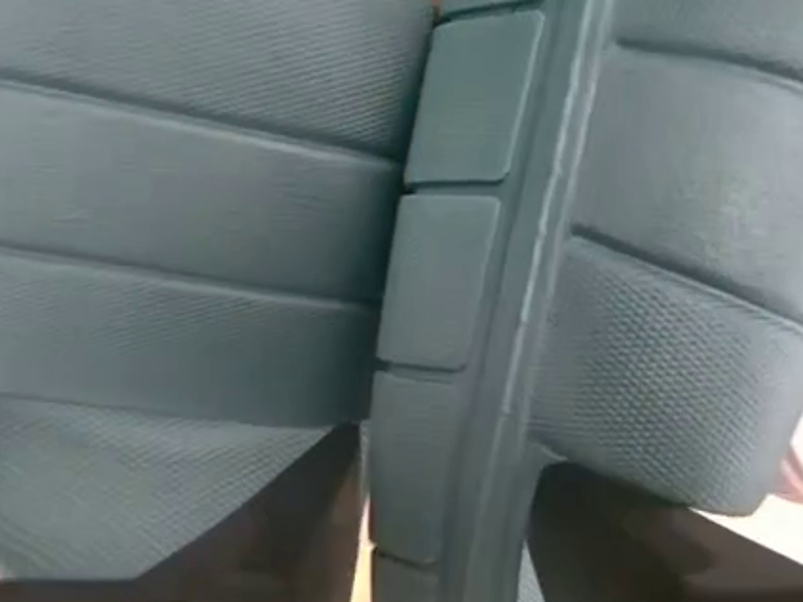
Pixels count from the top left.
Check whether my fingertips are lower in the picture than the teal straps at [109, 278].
Yes
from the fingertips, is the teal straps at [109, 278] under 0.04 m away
No
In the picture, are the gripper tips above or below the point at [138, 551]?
Above
